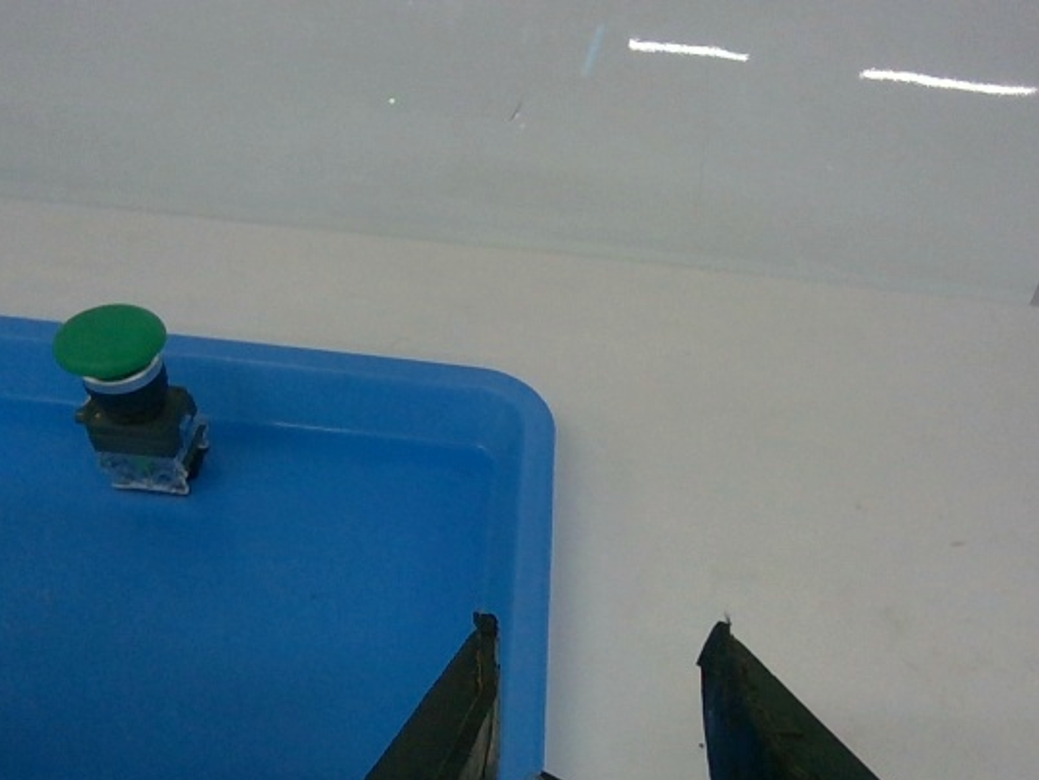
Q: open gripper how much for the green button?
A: 3.7 centimeters
